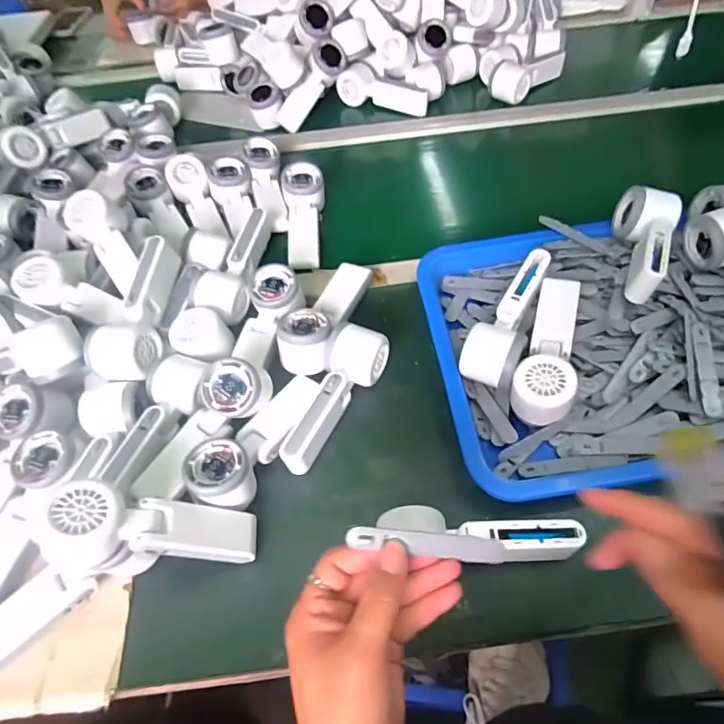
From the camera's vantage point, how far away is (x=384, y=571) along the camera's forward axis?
27.4 centimetres

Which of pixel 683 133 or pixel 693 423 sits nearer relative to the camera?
pixel 693 423

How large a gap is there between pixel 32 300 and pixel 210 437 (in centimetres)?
27.8

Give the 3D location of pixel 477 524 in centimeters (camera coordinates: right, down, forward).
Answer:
(9.5, 13.3, 39.4)

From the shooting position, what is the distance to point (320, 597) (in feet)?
0.94

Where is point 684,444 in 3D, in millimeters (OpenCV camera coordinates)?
(139, 36, 206)

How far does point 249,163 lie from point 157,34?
25.10 inches

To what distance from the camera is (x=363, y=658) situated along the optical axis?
0.26 metres

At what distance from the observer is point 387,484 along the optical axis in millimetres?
465

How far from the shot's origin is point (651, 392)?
0.46 m

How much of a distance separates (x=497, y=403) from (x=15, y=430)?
0.49 m

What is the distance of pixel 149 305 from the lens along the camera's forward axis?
1.765 ft

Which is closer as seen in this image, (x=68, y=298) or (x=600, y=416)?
(x=600, y=416)

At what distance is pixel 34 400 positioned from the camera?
0.50 m

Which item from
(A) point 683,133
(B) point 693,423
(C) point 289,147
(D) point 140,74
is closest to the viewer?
(B) point 693,423

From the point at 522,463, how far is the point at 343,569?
9.20 inches

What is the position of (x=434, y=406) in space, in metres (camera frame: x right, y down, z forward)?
(0.078, 0.048, 0.517)

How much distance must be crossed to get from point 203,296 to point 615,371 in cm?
45.4

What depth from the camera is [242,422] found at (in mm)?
494

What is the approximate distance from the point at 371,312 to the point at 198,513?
302 mm

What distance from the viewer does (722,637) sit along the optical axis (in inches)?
8.58

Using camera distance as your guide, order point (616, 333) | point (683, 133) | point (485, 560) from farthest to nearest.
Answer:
point (683, 133)
point (616, 333)
point (485, 560)

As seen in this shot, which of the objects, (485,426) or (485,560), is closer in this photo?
(485,560)
